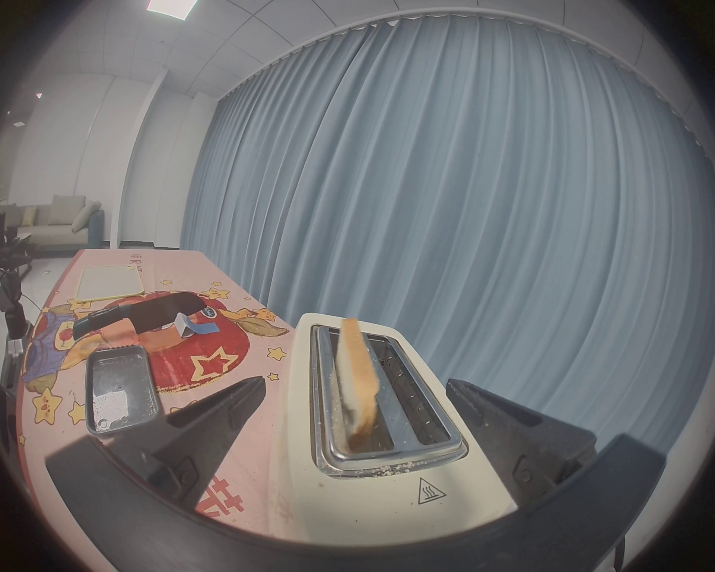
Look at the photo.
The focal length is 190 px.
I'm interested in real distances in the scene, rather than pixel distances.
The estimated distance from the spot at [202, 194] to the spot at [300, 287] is 239.3 centimetres.
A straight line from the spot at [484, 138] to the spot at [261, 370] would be 115.9 centimetres long.
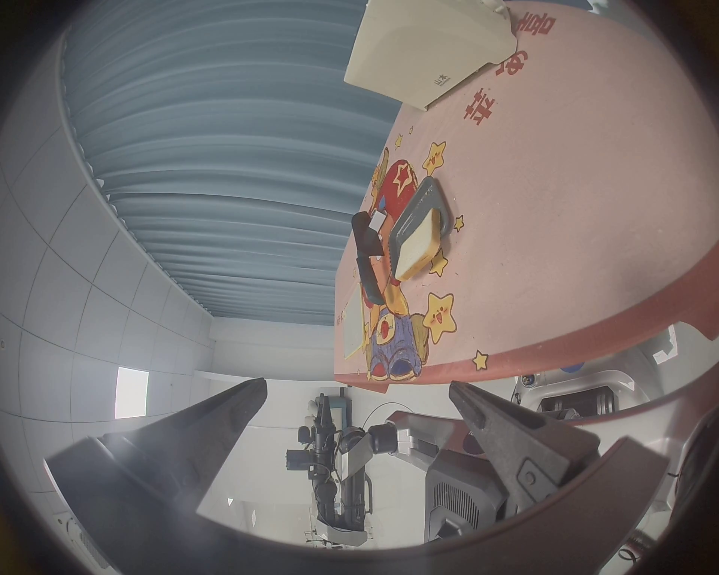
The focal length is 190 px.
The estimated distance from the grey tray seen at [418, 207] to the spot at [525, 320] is 23.2 centimetres.
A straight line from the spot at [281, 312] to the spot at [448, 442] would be 335.9 centimetres long.
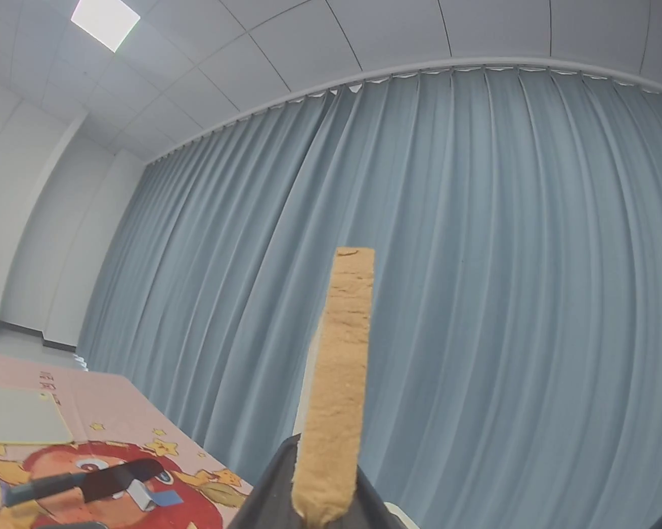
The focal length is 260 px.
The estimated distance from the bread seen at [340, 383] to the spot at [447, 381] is 93.7 centimetres.
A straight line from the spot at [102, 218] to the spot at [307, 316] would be 354.9 centimetres long.
